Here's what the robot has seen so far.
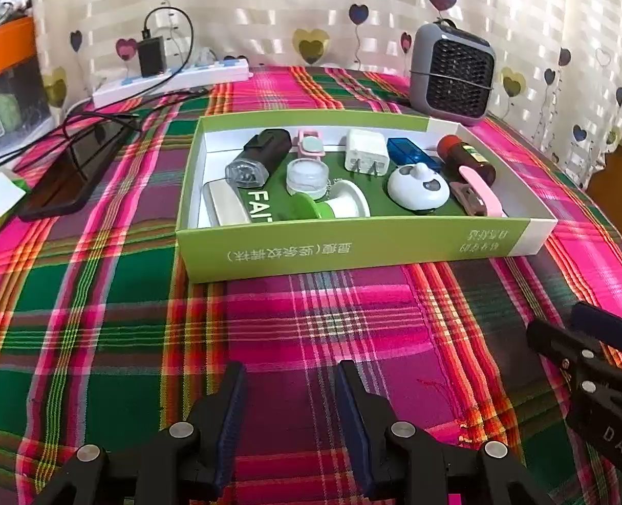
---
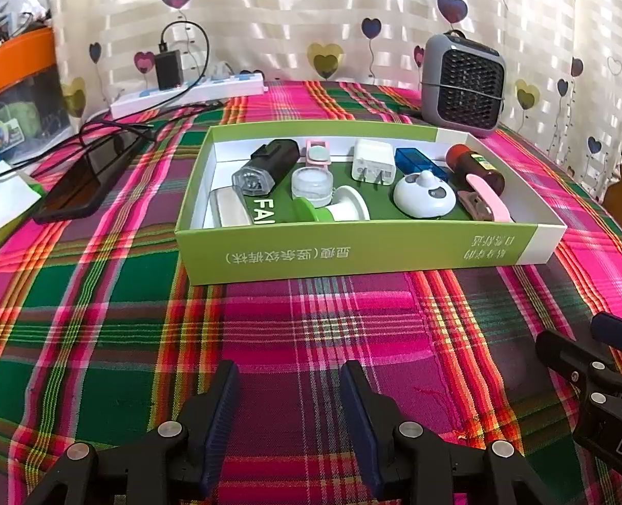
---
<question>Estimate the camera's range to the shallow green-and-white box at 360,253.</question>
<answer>Approx. 15.1 cm</answer>
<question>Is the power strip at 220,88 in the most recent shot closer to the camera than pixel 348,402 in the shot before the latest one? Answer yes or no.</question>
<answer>No</answer>
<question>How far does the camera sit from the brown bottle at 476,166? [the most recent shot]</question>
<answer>Approx. 22.0 cm</answer>
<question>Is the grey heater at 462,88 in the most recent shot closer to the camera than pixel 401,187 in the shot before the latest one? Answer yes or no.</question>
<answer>No</answer>
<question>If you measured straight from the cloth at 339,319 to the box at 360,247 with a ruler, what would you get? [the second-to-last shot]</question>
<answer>Approx. 3.6 cm</answer>
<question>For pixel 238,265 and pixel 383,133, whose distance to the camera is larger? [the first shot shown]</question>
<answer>Pixel 383,133</answer>
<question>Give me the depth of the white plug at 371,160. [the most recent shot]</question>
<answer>Approx. 22.4 cm</answer>
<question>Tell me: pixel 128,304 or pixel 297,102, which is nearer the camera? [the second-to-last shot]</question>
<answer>Pixel 128,304</answer>
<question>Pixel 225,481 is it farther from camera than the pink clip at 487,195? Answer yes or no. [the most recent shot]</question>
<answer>No</answer>
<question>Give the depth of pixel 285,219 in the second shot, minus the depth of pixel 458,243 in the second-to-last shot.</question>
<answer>2.9 cm</answer>
